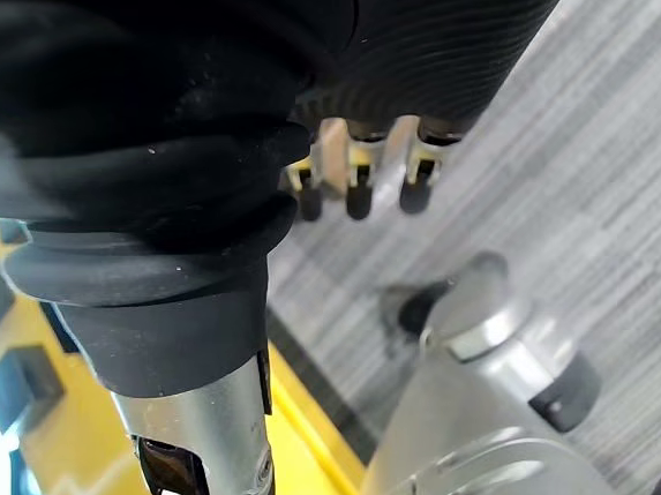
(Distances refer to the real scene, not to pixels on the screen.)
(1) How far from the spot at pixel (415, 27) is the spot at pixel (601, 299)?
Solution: 614 millimetres
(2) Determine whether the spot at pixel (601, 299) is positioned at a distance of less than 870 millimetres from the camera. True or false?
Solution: true
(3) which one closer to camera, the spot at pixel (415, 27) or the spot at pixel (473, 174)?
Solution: the spot at pixel (415, 27)
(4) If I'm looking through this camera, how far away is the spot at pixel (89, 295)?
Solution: 51 millimetres
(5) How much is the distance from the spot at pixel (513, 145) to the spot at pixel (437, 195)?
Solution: 138 millimetres
